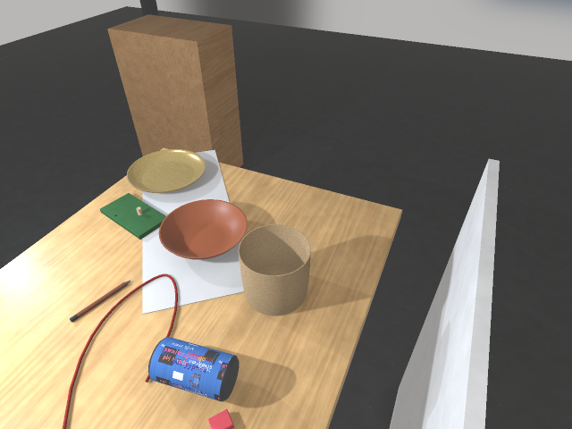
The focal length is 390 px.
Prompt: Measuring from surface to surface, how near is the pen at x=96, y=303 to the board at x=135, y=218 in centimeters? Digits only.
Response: 11.8

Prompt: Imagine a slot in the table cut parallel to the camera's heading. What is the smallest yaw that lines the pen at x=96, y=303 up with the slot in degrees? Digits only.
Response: 40

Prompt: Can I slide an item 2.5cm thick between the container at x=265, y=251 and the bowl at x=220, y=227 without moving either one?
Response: Yep.

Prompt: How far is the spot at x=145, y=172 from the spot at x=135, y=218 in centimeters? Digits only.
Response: 19.8

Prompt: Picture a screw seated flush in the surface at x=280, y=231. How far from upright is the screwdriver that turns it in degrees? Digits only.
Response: 90

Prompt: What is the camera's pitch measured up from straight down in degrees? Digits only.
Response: 50

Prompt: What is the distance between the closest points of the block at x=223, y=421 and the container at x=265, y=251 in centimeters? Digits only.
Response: 17.6

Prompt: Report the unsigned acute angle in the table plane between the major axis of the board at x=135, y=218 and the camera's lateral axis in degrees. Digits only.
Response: 38

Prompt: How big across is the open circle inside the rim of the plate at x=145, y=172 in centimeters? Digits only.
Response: 19.7

